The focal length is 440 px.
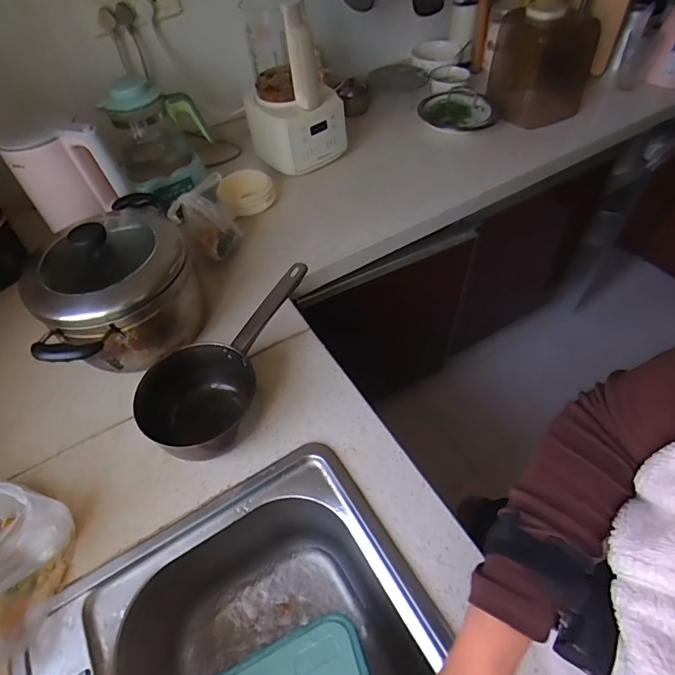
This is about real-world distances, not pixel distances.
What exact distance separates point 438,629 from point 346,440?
0.805 feet

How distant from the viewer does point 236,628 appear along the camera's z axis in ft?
2.140

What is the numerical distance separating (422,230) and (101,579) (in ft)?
2.560

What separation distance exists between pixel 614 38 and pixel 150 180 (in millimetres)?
1157

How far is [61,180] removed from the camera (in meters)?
0.751

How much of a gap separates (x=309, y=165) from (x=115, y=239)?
18.07 inches

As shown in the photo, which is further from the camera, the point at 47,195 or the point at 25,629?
the point at 47,195

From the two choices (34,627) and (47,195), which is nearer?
(34,627)

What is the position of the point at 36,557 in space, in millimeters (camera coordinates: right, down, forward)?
(-345, 251, 503)

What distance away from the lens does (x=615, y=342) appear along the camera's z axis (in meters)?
1.597

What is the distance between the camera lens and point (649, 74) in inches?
43.54

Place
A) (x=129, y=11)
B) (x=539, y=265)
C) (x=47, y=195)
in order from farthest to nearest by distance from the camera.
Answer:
1. (x=539, y=265)
2. (x=129, y=11)
3. (x=47, y=195)

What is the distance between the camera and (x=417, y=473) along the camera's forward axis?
0.589 meters

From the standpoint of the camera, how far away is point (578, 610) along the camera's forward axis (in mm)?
298

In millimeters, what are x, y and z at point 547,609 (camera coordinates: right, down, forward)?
(133, 173, 278)

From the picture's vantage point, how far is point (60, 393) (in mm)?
691

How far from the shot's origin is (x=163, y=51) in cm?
96.2

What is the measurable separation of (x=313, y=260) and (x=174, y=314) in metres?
0.290

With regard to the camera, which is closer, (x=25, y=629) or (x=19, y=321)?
(x=25, y=629)

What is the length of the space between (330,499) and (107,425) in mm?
354

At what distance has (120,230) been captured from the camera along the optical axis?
0.719 metres

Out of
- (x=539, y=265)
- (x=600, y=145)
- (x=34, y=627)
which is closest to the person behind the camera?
(x=34, y=627)

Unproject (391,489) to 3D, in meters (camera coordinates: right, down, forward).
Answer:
(0.072, 0.202, 0.581)
